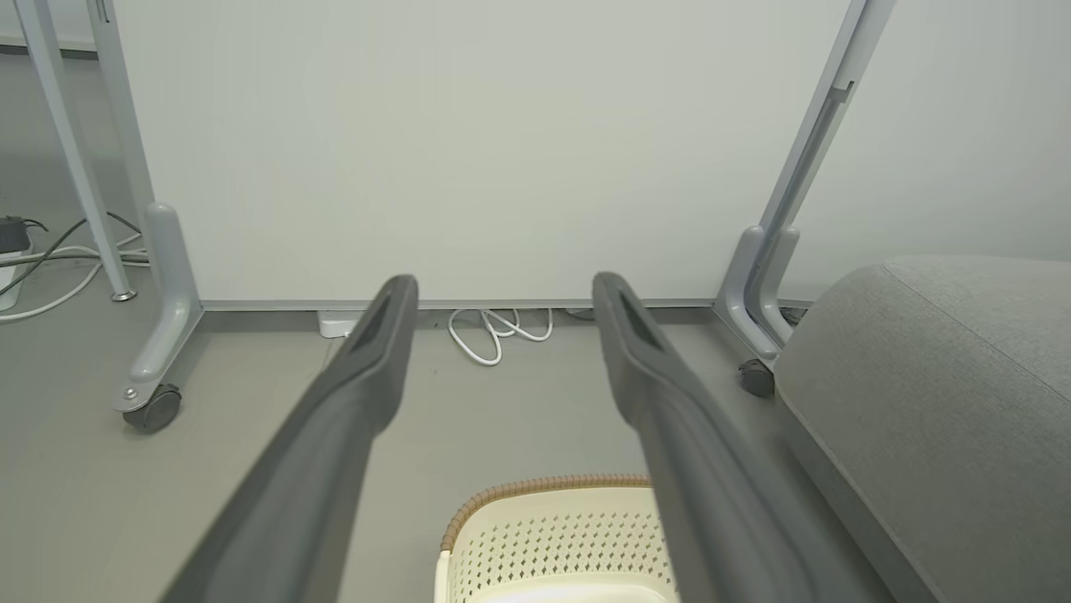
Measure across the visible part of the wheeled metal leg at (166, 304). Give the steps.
True size ≈ 27.5 cm
Edge pixels: (145, 430), (180, 226)
Size in the image = √((180 − 145)² + (430 − 226)²) = 207 px
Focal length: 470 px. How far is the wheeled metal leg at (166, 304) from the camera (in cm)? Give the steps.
Distance from the camera = focal length × true size / size in the image = 470 × 27.5 / 207 = 62.4 cm
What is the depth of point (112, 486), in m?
0.533
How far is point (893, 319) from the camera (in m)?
0.510
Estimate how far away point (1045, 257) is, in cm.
103.5
